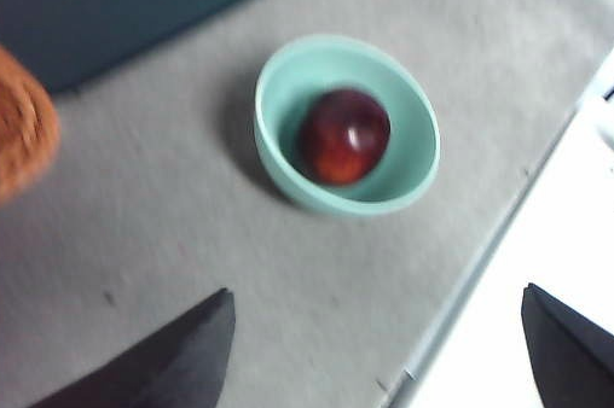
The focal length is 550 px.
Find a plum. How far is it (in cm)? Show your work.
Pixel: (343, 135)
Opposite edges: (321, 181), (365, 95)
Size in the image = sqrt((365 - 321)^2 + (181 - 95)^2) = 97 px
Physical size: about 6.1 cm
Distance from the camera = focal length * physical size / size in the image = 550 * 6.1 / 97 = 34.6 cm
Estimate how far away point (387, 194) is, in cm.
35.6
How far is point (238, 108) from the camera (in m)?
0.366
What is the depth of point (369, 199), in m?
0.357
